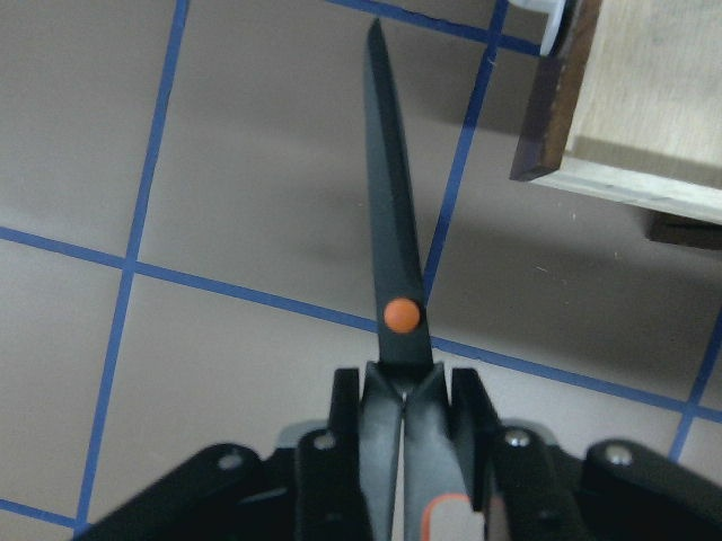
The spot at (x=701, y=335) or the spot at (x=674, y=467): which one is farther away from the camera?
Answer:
spot at (x=701, y=335)
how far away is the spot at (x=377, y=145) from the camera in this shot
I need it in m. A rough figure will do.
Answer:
0.14
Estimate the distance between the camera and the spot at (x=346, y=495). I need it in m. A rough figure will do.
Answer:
0.09
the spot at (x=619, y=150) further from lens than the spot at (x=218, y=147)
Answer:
no
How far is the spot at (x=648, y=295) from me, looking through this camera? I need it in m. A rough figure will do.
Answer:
0.41
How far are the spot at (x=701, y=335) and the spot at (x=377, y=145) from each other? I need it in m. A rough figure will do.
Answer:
0.39
